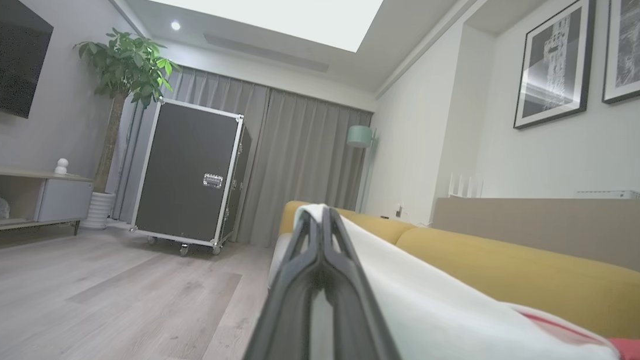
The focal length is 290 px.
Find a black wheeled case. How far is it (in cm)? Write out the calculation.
Pixel: (191, 181)
Edges: (179, 242), (208, 108)
Span in the image = √((208 − 179)² + (242 − 108)²) = 137 px
True span ≈ 117.3 cm
Distance = focal length × true span / span in the image = 290 × 117.3 / 137 = 248.3 cm
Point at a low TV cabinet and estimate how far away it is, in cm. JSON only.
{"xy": [10, 196], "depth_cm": 185.4}
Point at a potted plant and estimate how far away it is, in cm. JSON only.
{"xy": [127, 66], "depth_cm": 258.5}
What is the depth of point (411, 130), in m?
2.513
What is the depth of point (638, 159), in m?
1.047
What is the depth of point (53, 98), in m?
2.214
